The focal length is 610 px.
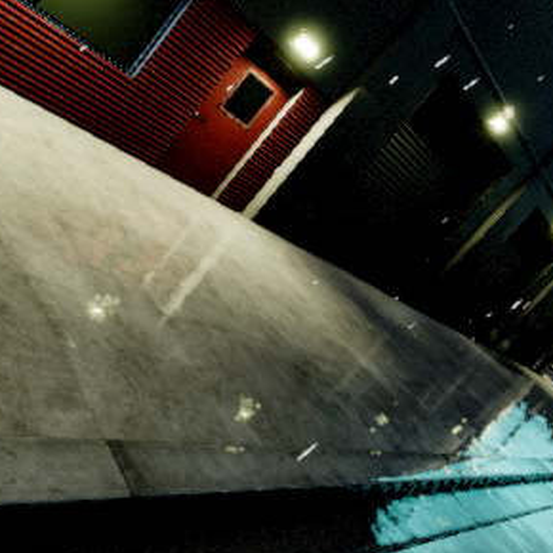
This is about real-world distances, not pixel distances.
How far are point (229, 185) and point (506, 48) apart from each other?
6464mm

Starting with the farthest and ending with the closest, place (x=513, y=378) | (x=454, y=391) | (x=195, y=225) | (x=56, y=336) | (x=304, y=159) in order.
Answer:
(x=513, y=378)
(x=454, y=391)
(x=304, y=159)
(x=195, y=225)
(x=56, y=336)

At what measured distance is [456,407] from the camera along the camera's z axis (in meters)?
10.0

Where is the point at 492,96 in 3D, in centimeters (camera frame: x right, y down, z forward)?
(456, -389, 1281)

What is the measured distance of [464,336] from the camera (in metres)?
20.4

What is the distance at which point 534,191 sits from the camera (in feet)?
54.5

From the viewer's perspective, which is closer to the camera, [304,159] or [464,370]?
[304,159]

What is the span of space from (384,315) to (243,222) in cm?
393

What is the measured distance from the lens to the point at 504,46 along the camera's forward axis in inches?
468

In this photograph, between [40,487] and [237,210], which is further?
[237,210]

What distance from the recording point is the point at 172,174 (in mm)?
9271

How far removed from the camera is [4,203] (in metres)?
4.32

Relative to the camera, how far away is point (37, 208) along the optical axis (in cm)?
464

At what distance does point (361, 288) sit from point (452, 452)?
5.89 m

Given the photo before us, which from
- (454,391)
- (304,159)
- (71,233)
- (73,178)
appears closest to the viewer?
(71,233)

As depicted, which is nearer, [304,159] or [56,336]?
[56,336]

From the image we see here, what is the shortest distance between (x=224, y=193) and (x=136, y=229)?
427cm

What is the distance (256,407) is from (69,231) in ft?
6.50

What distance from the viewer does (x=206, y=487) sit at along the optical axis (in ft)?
11.0

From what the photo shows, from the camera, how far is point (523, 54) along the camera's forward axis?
40.8 feet

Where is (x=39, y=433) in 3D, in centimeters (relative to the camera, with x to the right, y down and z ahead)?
(-107, 68, 277)

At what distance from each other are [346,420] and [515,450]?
5.86 meters

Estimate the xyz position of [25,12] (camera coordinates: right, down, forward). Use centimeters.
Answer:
(-278, -294, 632)
